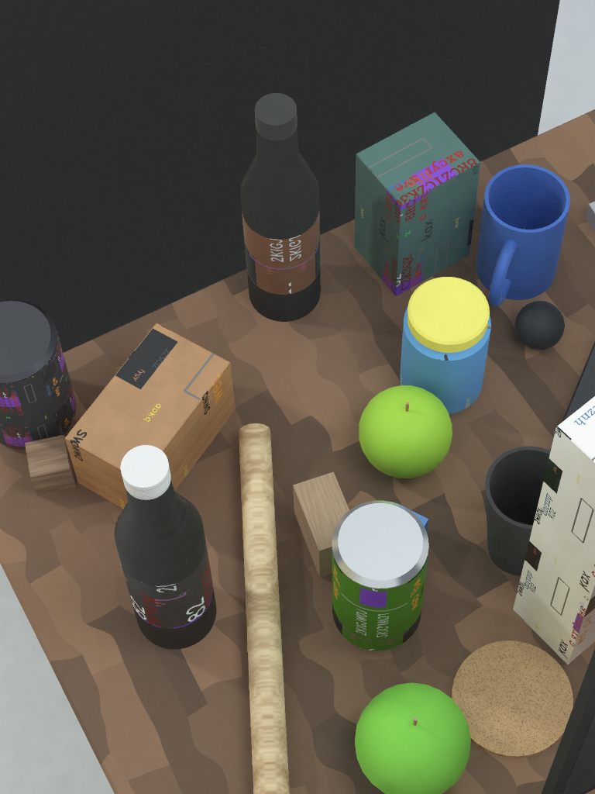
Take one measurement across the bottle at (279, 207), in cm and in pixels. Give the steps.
True size ≈ 5.8 cm
Opposite edges: (242, 208), (319, 206)
Size in pixels = √((319 - 242)² + (208 - 206)²) = 77 px
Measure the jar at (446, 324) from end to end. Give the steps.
True size ≈ 9.6 cm
Opposite edges: (436, 396), (454, 278)
Size in pixels = √((454 - 436)² + (396 - 278)²) = 119 px
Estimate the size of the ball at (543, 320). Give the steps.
True size ≈ 3.9 cm
Opposite edges: (522, 342), (556, 308)
Size in pixels = √((556 - 522)² + (342 - 308)²) = 48 px
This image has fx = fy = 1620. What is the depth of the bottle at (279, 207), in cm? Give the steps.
Depth = focal length · true size / size in pixels = 1620 · 5.8 / 77 = 122.0 cm
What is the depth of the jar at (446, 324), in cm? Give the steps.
Depth = focal length · true size / size in pixels = 1620 · 9.6 / 119 = 130.7 cm
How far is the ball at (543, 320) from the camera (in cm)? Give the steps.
Depth = focal length · true size / size in pixels = 1620 · 3.9 / 48 = 131.6 cm
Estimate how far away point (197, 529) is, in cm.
107.8
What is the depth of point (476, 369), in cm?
123.8
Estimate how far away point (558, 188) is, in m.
1.290
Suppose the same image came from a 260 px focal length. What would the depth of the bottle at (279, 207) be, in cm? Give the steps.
Depth = focal length · true size / size in pixels = 260 · 5.8 / 77 = 19.6 cm
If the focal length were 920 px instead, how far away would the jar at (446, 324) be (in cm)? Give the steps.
Depth = focal length · true size / size in pixels = 920 · 9.6 / 119 = 74.2 cm
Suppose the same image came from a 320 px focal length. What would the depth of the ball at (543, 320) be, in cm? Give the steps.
Depth = focal length · true size / size in pixels = 320 · 3.9 / 48 = 26.0 cm
